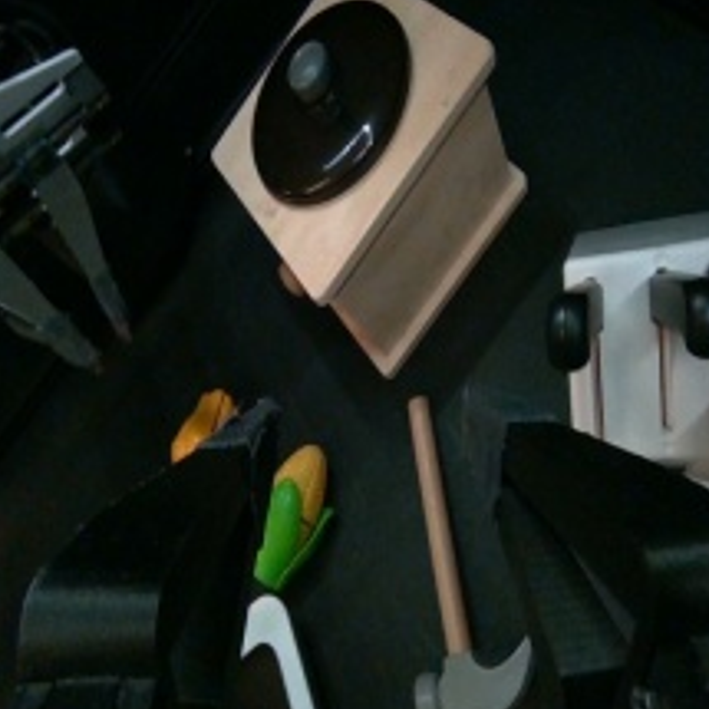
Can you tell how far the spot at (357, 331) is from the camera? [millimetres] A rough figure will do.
368 mm

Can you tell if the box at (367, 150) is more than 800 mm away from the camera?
No

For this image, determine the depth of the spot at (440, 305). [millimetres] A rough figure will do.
387 mm

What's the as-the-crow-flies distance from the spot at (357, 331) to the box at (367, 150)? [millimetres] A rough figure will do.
99 mm

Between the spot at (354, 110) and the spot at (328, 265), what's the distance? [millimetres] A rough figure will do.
74 mm

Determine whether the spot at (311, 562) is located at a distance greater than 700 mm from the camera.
No

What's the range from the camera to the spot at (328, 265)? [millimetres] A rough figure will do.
310 mm

